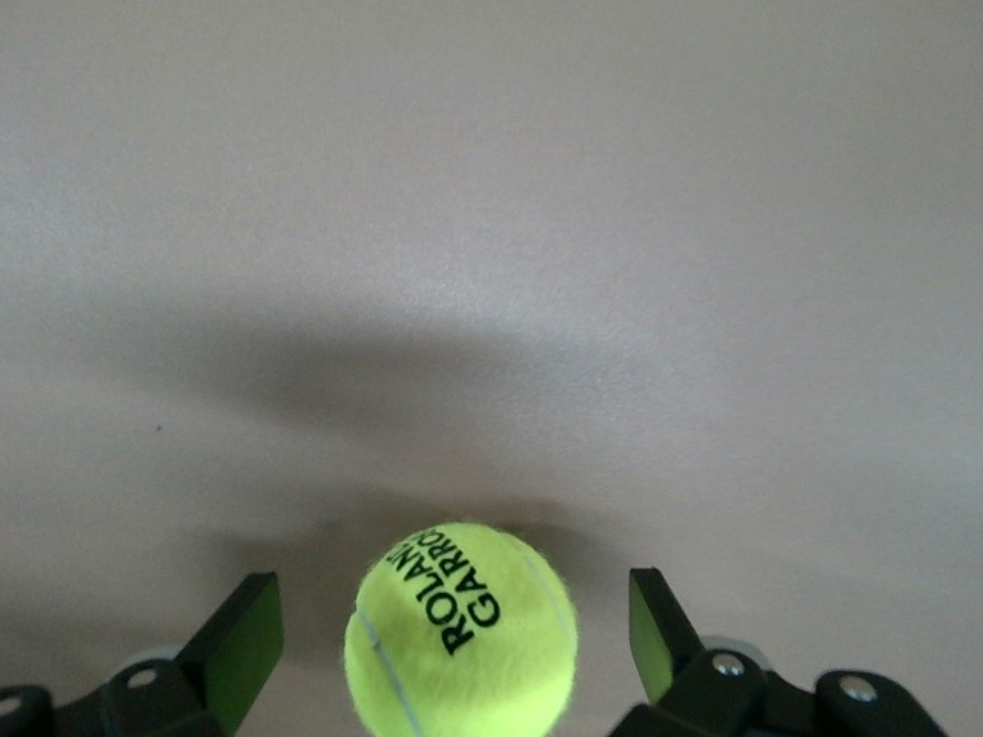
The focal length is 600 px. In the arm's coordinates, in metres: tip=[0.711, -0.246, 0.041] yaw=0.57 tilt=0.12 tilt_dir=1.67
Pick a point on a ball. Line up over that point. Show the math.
Ball: at (463, 625)
Where the gripper would land: (455, 587)
Offset right in the picture ≈ 0.002 m
Offset up in the picture ≈ -0.005 m
Picture right, in the arm's axes = (cos(yaw), sin(yaw)) = (cos(0.57), sin(0.57)) = (0.842, 0.540)
Picture up, in the arm's axes = (-sin(yaw), cos(yaw)) = (-0.540, 0.842)
Move = offset right · picture right + offset up · picture up = 0.002 · (0.842, 0.540) + (-0.005) · (-0.540, 0.842) = (0.004, -0.003) m
New position = tip + move = (0.711, -0.246) + (0.004, -0.003) = (0.715, -0.249) m
Distance to move = √(0.004² + (-0.003)²) = 0.005 m
Lined up before moving (within 0.02 m)? 0.005 < 0.02, so yes
